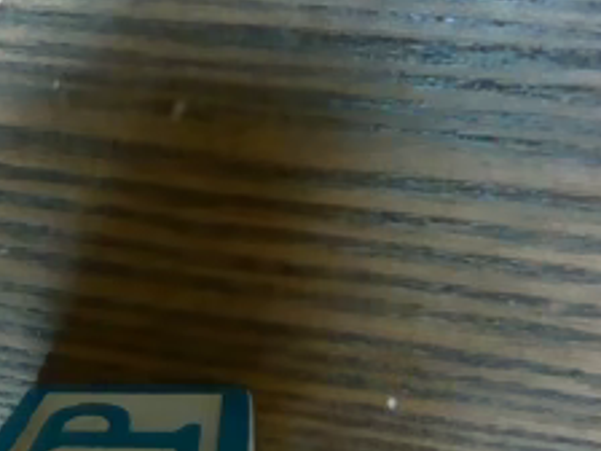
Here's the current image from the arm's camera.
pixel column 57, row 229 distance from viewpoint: 10.9 cm
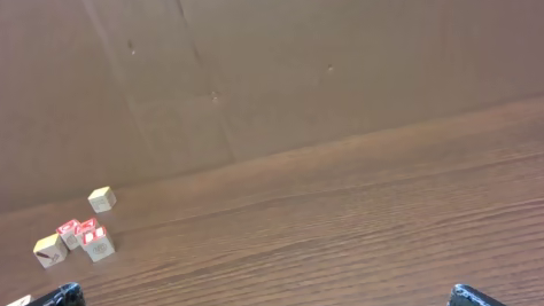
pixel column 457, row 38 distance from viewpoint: 54.0 cm
